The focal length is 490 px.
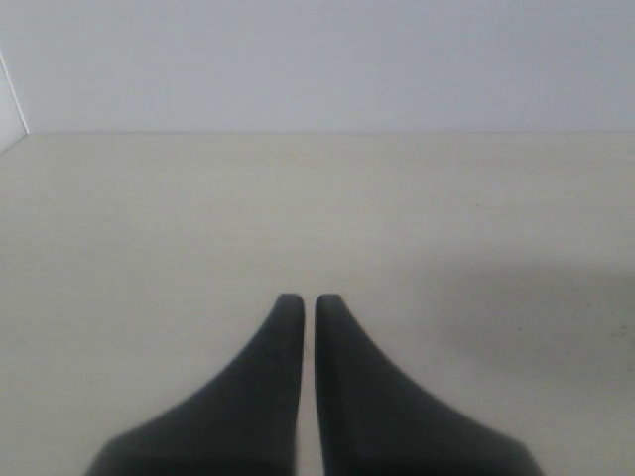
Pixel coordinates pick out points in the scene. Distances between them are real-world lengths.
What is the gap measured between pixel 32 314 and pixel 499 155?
1.741 ft

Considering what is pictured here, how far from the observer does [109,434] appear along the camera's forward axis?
0.307 meters

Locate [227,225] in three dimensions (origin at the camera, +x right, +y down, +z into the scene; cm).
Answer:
(-9.0, 1.0, 49.9)

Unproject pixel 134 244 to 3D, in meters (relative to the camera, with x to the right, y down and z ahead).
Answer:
(-0.176, 0.028, 0.476)

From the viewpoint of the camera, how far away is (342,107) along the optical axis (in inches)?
26.15

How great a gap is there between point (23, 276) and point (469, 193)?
0.448 m

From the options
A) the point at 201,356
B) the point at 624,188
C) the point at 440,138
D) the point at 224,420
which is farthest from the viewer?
the point at 440,138

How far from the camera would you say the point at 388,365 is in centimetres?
8.2

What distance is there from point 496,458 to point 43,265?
48.4 centimetres

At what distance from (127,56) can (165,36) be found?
0.198 ft

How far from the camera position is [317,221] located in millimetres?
498

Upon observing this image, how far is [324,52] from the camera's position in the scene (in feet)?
2.043

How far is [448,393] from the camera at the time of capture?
12.70 inches

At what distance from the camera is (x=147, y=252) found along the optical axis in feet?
1.523

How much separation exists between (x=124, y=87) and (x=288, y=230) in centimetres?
34.6

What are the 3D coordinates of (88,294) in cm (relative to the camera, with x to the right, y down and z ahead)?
(-19.3, 6.6, 41.8)

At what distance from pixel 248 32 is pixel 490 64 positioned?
0.308 meters

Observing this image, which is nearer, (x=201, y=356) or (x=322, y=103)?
(x=201, y=356)

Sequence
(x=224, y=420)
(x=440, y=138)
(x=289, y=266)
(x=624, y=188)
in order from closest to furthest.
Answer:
(x=224, y=420) < (x=289, y=266) < (x=624, y=188) < (x=440, y=138)

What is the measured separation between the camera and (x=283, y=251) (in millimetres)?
458

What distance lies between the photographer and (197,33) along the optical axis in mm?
617

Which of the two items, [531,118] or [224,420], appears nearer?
[224,420]

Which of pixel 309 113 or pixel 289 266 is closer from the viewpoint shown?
pixel 289 266
